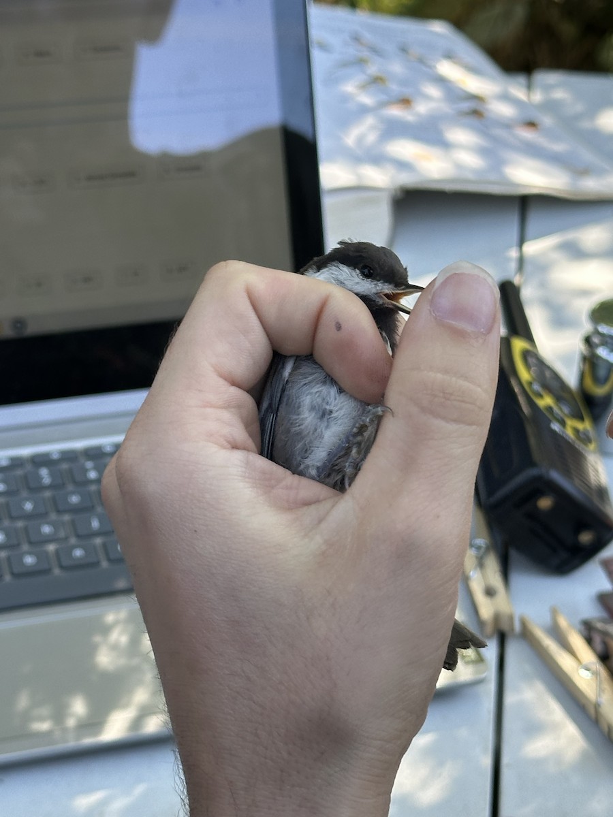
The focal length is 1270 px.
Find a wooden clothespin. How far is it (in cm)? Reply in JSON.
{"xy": [487, 579], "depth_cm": 54.9}
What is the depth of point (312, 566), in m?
0.412
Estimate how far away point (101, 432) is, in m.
0.619
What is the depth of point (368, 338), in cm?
47.4
